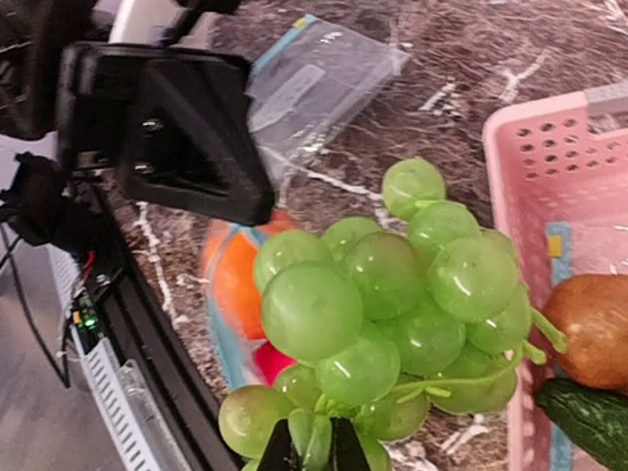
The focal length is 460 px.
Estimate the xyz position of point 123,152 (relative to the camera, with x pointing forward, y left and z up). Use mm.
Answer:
(196, 89, 38)

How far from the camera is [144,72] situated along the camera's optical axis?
0.173 meters

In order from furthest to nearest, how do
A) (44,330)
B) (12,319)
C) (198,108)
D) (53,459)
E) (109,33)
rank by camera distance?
(12,319)
(44,330)
(53,459)
(109,33)
(198,108)

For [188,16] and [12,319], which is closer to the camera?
[188,16]

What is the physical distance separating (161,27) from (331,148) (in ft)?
0.789

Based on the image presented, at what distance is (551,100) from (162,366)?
383 millimetres

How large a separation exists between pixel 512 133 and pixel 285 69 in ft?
1.021

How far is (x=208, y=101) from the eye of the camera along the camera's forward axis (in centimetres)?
17.5

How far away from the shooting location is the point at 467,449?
0.837 feet

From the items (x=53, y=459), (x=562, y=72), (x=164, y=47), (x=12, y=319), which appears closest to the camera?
(x=164, y=47)

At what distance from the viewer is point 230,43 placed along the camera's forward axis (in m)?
0.582

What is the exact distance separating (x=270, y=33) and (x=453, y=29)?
9.67 inches

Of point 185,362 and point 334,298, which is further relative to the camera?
point 185,362

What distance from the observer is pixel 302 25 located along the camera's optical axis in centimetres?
51.2

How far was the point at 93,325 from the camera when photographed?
47.2cm

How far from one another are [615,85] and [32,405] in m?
0.663

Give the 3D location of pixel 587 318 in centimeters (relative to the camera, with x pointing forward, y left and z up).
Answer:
(20.3, -13.9, -4.4)

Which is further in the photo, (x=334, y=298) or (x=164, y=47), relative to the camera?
(x=164, y=47)

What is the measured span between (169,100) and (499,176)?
17.1 centimetres

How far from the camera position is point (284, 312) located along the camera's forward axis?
0.270 ft

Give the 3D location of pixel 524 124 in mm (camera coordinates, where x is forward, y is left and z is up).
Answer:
(240, -123, 63)

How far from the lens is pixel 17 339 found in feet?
1.799

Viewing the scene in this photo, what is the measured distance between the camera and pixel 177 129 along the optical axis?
0.614 ft
